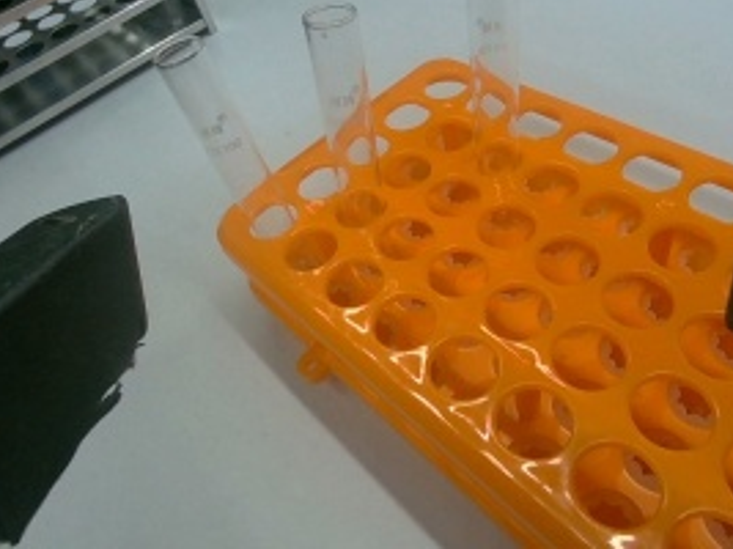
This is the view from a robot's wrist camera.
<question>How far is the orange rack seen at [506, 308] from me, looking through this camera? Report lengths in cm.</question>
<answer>Roughly 16.9 centimeters.</answer>
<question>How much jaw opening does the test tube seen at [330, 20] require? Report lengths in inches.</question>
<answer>Roughly 0.6 inches.</answer>
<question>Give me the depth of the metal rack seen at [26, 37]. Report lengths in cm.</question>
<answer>Roughly 37.3 centimeters.</answer>
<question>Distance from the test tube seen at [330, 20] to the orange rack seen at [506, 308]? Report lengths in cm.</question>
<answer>Roughly 9.3 centimeters.</answer>
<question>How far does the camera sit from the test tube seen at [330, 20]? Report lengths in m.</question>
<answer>Roughly 0.160 meters.</answer>
